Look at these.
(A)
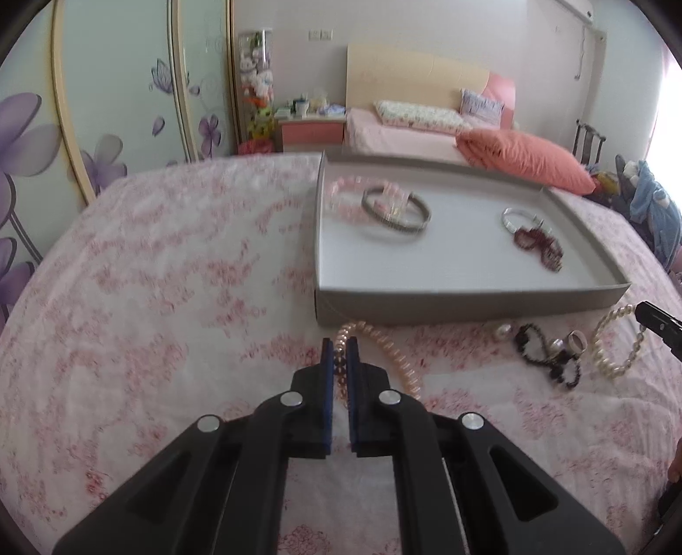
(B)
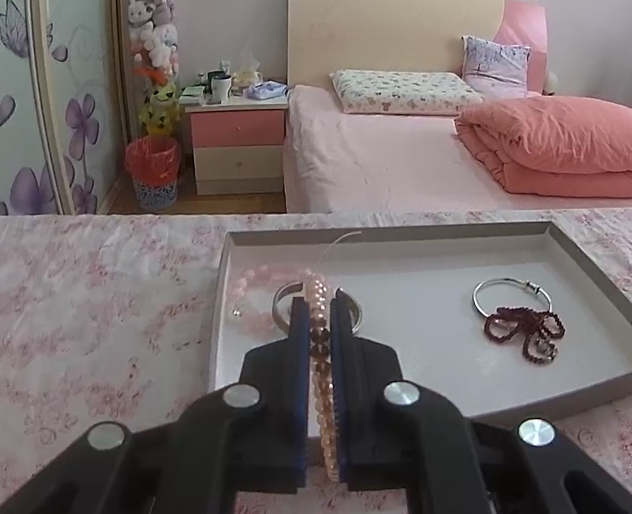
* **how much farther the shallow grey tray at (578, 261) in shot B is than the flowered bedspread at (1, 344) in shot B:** 8.2 cm
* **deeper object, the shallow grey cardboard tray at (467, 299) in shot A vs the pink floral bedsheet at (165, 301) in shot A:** The pink floral bedsheet
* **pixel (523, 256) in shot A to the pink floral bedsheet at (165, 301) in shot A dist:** 31.9 cm
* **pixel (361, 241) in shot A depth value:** 22.0 cm
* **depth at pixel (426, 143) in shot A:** 132.6 cm
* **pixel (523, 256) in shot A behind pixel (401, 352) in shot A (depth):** 6.9 cm
